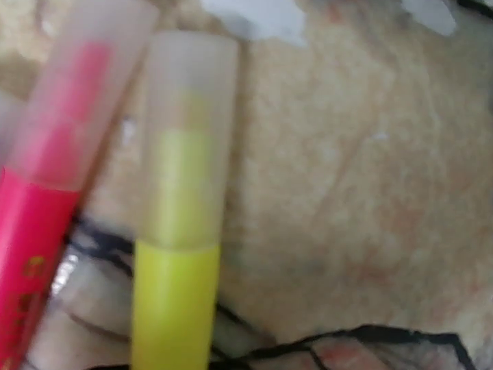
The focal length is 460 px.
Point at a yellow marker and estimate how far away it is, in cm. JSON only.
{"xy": [193, 68], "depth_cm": 7.5}
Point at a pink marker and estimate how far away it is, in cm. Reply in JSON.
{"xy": [68, 114], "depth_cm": 7.7}
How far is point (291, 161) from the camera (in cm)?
8.6
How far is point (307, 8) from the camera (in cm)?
8.3
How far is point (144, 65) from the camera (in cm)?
8.5
